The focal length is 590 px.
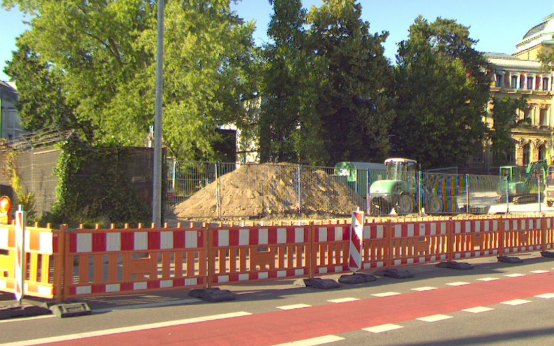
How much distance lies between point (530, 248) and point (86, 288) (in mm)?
11824

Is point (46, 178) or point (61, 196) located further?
point (46, 178)

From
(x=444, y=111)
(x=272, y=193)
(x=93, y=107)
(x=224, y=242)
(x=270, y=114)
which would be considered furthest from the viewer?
(x=444, y=111)

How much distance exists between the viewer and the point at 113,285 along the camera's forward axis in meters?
8.40

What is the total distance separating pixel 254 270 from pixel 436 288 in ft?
10.0

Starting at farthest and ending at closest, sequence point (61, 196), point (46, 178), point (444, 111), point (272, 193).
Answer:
point (444, 111)
point (272, 193)
point (46, 178)
point (61, 196)

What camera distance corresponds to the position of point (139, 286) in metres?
8.60

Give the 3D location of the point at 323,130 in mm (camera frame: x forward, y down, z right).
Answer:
(50514, -3438, 3986)

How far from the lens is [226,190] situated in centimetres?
2223

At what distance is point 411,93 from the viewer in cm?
5163

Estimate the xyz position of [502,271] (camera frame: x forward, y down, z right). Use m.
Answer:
(12.00, 1.95, 4.64)

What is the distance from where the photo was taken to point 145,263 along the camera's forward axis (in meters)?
11.8

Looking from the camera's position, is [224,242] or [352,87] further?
[352,87]

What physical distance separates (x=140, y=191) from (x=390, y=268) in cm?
662

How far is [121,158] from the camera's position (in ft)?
47.8

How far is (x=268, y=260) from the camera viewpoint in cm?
1261

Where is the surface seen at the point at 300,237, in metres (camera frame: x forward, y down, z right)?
(10.44, 1.09, 0.43)

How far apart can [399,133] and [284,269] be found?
4325 cm

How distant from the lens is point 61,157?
13.8 metres

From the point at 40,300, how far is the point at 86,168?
5.93 meters

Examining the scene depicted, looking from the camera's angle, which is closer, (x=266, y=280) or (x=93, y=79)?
(x=266, y=280)

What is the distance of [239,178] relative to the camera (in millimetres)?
23183

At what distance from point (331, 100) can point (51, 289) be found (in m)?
42.5
